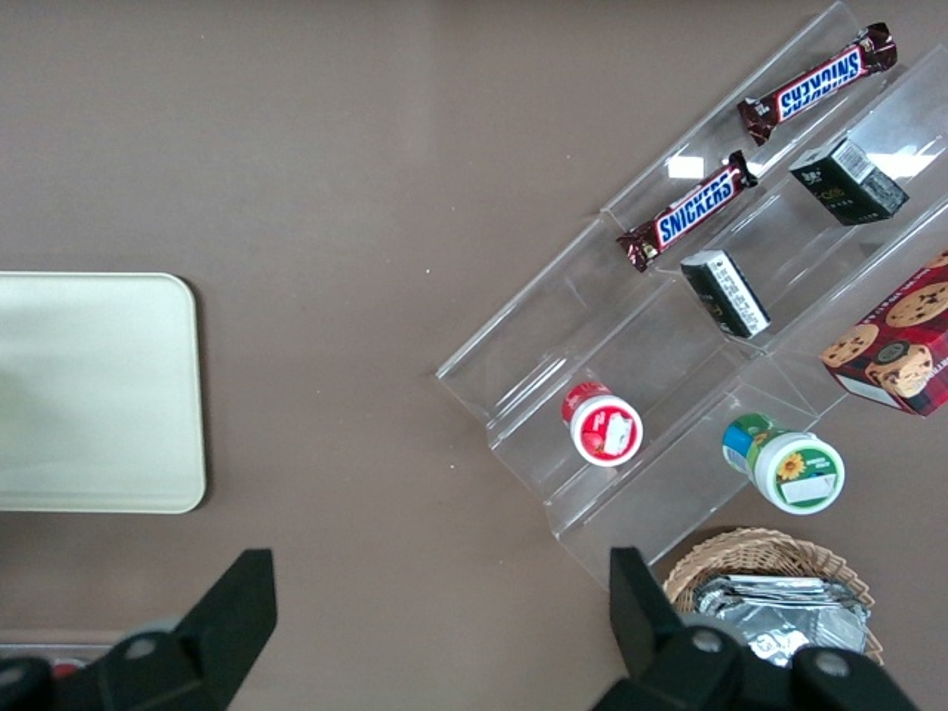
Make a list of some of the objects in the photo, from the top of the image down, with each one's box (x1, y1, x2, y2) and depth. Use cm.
- clear plastic organizer: [437, 3, 948, 584], 59.7 cm
- chocolate candy bar: [616, 151, 757, 271], 51.0 cm
- small black box: [680, 250, 770, 338], 42.6 cm
- white green plastic jar: [723, 413, 846, 515], 37.4 cm
- wicker basket: [664, 529, 883, 665], 61.7 cm

